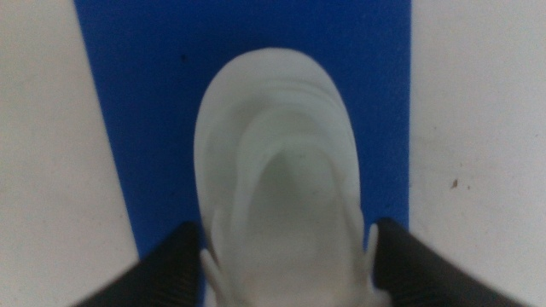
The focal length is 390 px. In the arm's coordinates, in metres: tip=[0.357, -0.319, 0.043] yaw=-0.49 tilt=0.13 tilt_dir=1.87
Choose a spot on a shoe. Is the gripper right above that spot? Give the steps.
Shoe: pixel (281, 162)
Spot straight below the gripper: (289, 246)
Offset right in the image ≈ -0.002 m
Offset up in the image ≈ 0.025 m
Image right, in the arm's axes = (cos(yaw), sin(yaw)) = (cos(-0.49), sin(-0.49)) = (0.882, -0.471)
Image up, in the arm's axes = (-sin(yaw), cos(yaw)) = (0.471, 0.882)
Move = offset right * image right + offset up * image up = -0.002 * (0.882, -0.471) + 0.025 * (0.471, 0.882) = (0.010, 0.023) m
Goal = tip + move = (0.357, -0.319) + (0.010, 0.023) = (0.367, -0.296) m
Distance to move = sqrt(0.010^2 + 0.023^2) = 0.025 m
Lined up (within 0.02 m)? 0.025 >= 0.02, so no
